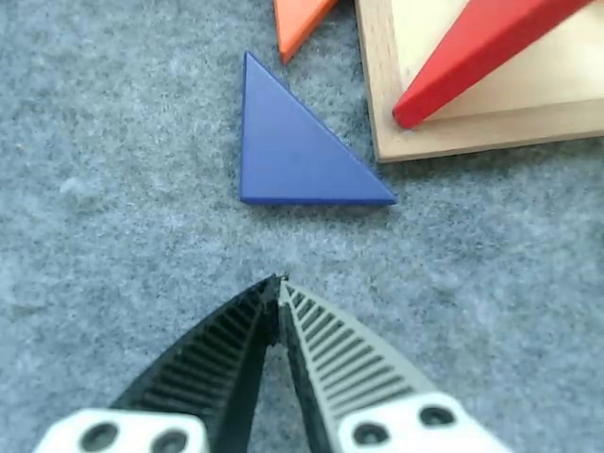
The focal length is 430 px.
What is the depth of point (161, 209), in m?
0.14
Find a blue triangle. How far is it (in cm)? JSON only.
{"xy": [294, 160], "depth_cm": 12.8}
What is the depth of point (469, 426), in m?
0.07
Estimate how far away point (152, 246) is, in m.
0.14
